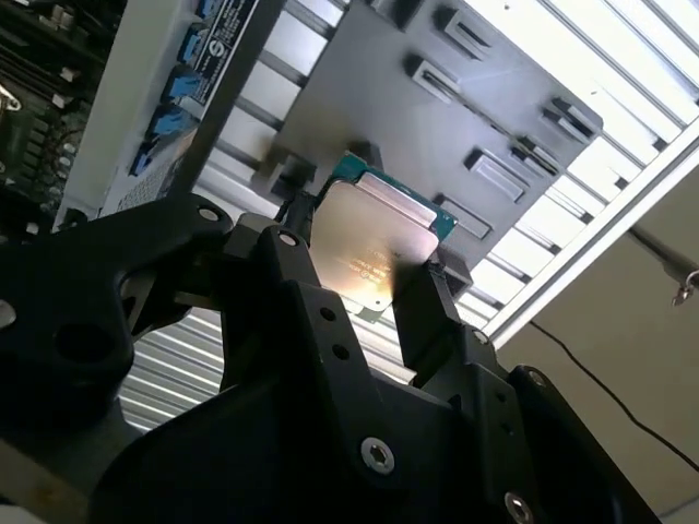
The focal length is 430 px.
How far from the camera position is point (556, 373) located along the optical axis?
5.370 feet

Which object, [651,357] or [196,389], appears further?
[651,357]

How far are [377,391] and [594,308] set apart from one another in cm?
164.3

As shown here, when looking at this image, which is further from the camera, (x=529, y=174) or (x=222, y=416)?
(x=529, y=174)

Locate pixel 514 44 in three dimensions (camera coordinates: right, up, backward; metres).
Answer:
(0.124, 0.161, -0.318)

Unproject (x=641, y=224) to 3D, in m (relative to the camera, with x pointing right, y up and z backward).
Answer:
(0.433, 0.054, -0.632)

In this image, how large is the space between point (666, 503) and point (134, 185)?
9.611 feet

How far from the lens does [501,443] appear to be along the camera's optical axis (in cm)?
7.9

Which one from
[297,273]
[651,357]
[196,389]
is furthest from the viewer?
[651,357]

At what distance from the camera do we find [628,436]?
6.117ft

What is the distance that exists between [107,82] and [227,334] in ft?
0.43

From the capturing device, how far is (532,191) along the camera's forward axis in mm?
371

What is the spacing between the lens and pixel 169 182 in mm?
346

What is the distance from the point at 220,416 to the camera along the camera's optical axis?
66 mm

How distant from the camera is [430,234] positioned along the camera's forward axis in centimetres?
13.7

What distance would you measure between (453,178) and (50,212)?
340 mm

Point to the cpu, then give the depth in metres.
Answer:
(376, 247), 0.139 metres

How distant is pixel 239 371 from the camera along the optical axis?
91mm
